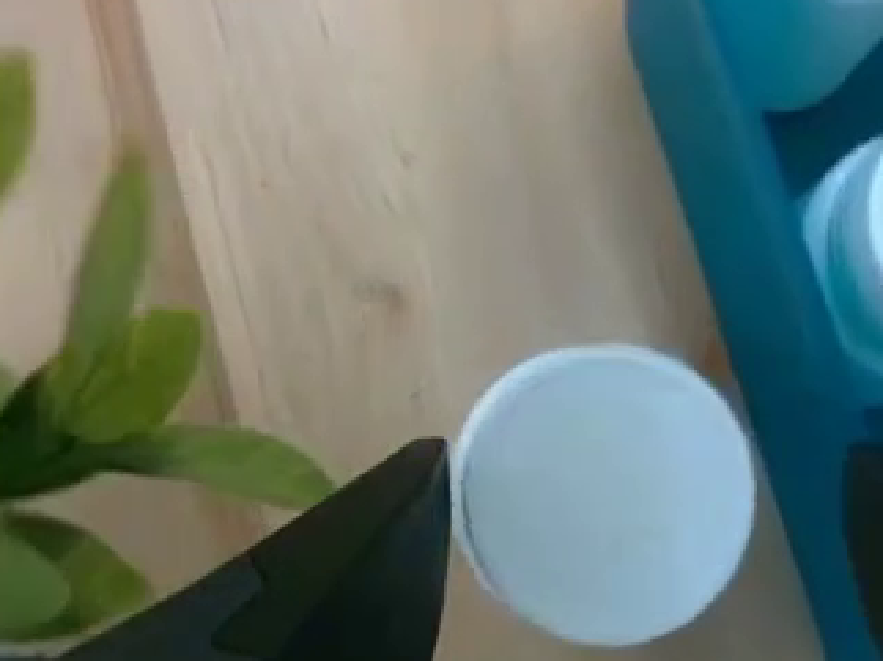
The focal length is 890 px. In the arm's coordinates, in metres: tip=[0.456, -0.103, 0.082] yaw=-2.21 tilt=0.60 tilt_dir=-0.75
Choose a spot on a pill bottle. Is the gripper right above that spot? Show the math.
Pill bottle: pixel (604, 495)
Going straight down, the gripper lands at: (652, 478)
Offset right in the image ≈ -0.007 m
Offset up in the image ≈ -0.003 m
Image right, in the arm's axes = (cos(yaw), sin(yaw)) = (cos(-2.21), sin(-2.21)) = (-0.597, -0.803)
Image up, in the arm's axes = (-sin(yaw), cos(yaw)) = (0.803, -0.597)
Move = offset right * image right + offset up * image up = -0.007 * (-0.597, -0.803) + (-0.003) * (0.803, -0.597) = (0.002, 0.007) m
Target = tip + move = (0.456, -0.103) + (0.002, 0.007) = (0.458, -0.096) m
Length of the move = sqrt(0.002^2 + 0.007^2) = 0.007 m
Lined up (within 0.02 m)? 0.007 < 0.02, so yes
